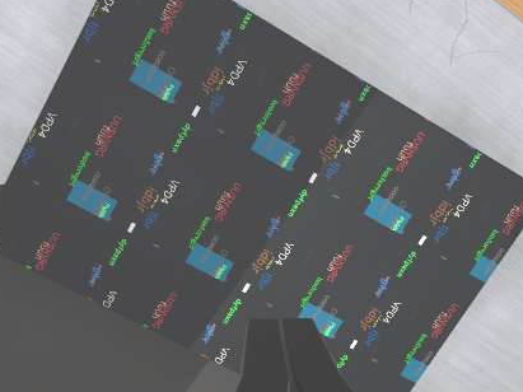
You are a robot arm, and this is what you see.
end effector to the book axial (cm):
10.7
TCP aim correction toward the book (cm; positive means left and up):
(0.3, 1.4)
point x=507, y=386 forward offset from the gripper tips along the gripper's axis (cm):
13.2
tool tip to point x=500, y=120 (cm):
18.3
